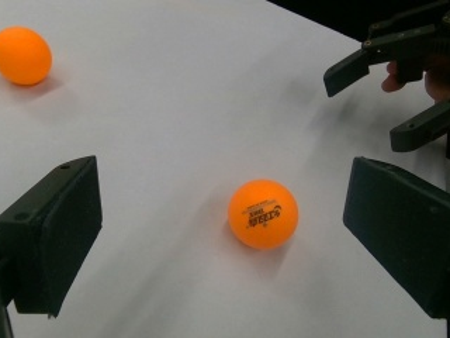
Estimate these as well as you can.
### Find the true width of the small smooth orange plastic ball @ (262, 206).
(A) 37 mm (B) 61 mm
(A)

